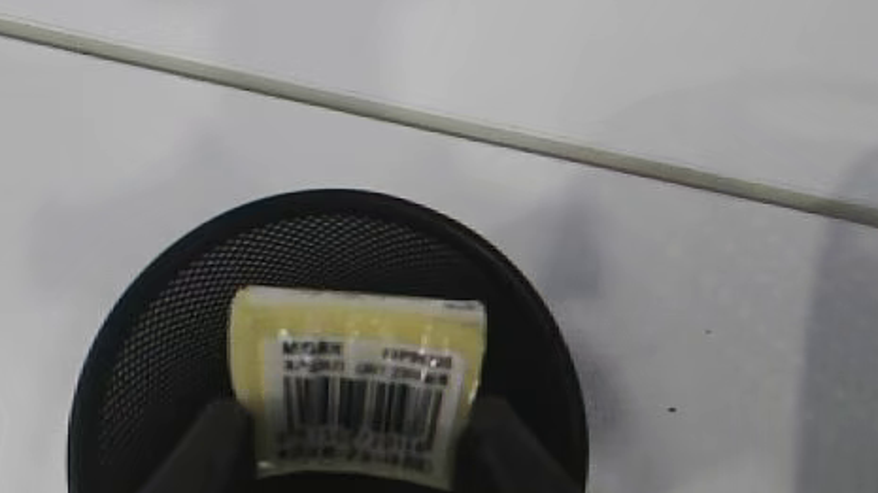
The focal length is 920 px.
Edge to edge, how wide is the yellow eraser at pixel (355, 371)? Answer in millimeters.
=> 29
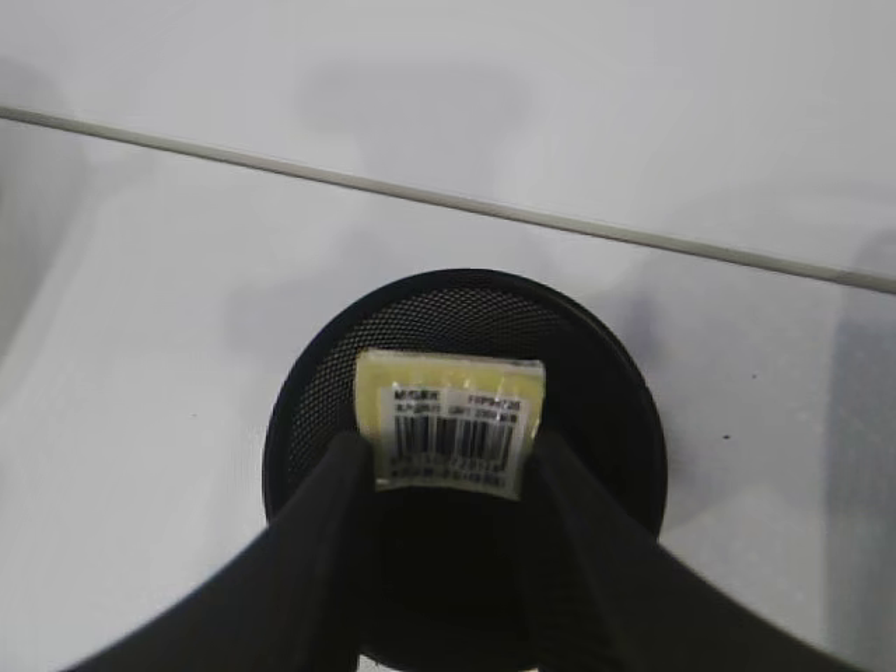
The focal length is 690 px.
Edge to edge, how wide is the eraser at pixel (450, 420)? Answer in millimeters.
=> 30
